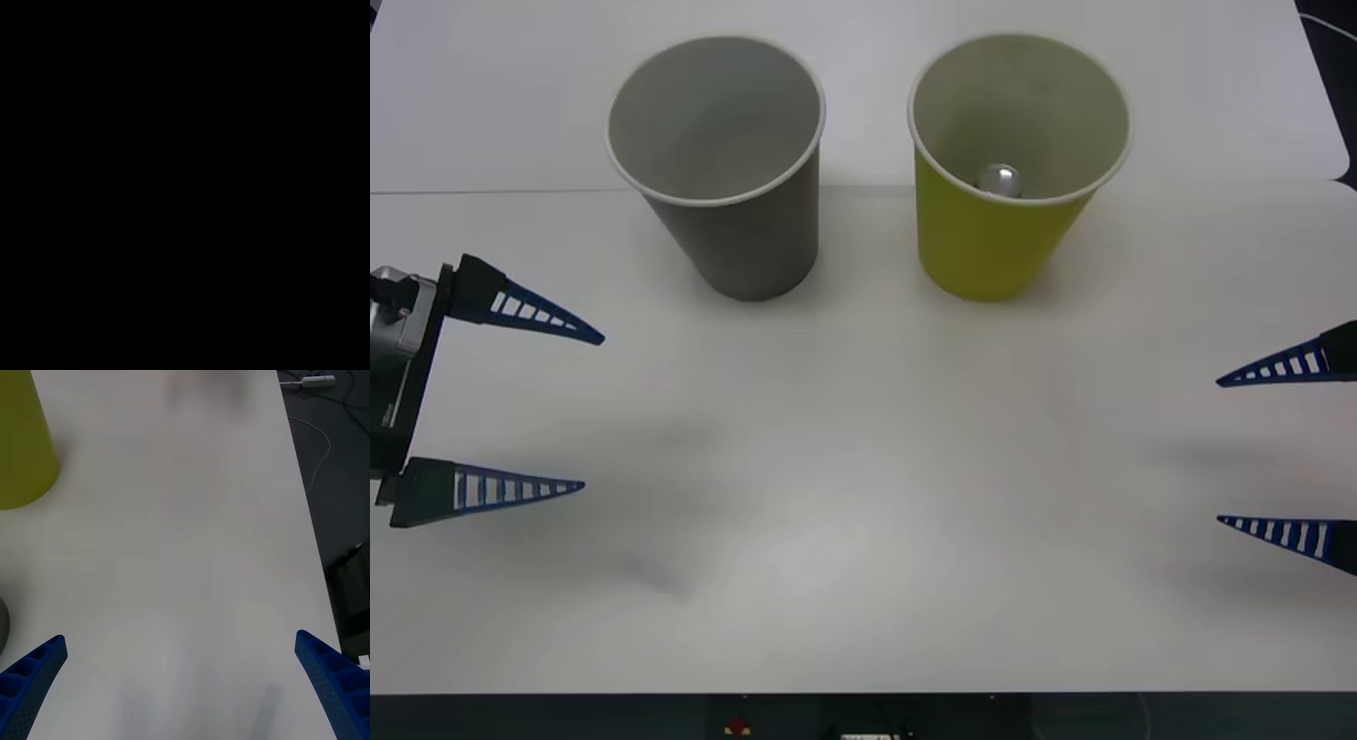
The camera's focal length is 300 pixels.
### What is the distance between the camera and the green bin at [19, 424]? Tell me briefly.
Roughly 38.8 cm.

### For the surface at [197, 613] and the surface at [68, 708], which is farther from the camera? Answer in a sentence.
The surface at [197, 613] is the farther one.

### Between the surface at [220, 506] and the surface at [47, 379], how much farther out is the latter? Tell me briefly.
Estimated 15.3 cm.

### Need the farther of the surface at [227, 640] and the surface at [65, 507] from the camera. Tell me briefly.
The surface at [65, 507].

